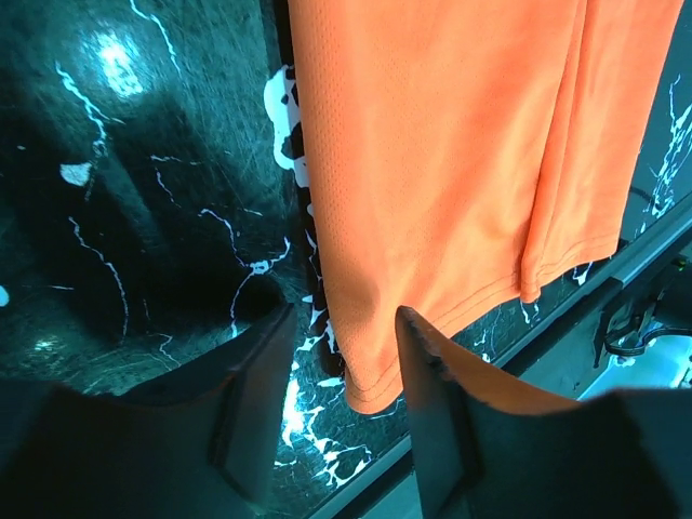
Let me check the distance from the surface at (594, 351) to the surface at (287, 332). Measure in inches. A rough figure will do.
14
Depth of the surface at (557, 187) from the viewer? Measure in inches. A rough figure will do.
8
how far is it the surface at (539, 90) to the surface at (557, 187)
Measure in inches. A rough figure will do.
2
